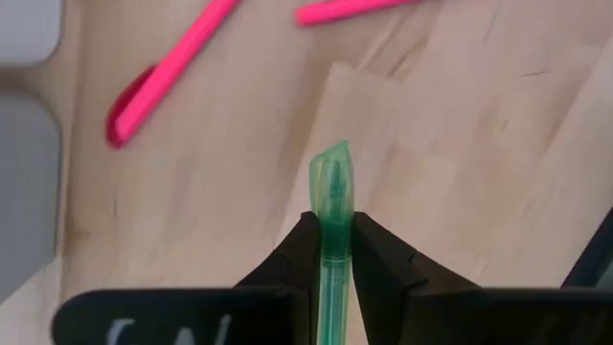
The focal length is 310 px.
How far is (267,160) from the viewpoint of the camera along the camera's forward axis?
0.616 ft

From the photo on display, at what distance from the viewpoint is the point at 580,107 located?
175mm

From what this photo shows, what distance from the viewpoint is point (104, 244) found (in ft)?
0.680

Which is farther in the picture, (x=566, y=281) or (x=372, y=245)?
(x=566, y=281)

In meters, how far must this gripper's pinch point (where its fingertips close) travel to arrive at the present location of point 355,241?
0.017

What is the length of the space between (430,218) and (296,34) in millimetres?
137

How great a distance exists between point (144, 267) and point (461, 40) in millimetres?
243

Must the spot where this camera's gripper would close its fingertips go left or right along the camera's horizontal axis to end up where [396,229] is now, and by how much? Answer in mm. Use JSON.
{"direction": "right", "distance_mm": 46}

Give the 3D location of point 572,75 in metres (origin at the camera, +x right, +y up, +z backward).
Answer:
(0.146, 0.056, -0.170)

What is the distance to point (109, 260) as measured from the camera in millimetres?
211

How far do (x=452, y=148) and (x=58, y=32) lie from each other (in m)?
0.231

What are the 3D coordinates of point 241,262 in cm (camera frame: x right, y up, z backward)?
(-4.5, -5.8, -20.9)

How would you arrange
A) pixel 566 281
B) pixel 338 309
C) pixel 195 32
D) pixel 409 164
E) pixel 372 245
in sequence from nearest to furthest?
pixel 372 245, pixel 338 309, pixel 195 32, pixel 409 164, pixel 566 281

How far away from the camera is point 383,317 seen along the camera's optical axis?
2.81 inches

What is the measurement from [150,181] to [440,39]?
0.188m

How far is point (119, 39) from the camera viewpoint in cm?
17.0

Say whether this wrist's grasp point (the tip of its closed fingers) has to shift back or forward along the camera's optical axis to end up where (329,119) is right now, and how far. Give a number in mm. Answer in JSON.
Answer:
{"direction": "forward", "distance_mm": 70}

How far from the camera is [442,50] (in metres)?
0.168

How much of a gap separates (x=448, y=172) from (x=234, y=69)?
140mm

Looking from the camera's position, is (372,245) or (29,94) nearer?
(372,245)

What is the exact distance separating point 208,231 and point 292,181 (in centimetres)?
6.6

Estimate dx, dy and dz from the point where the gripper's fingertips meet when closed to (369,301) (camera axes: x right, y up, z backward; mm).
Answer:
(6, -14, 28)

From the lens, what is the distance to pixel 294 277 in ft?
0.205

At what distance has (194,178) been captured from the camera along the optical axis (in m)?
0.192

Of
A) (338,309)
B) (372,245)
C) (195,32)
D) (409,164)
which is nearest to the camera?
(372,245)

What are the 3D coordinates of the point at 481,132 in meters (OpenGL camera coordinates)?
(0.101, 0.025, -0.180)

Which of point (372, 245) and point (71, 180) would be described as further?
point (71, 180)
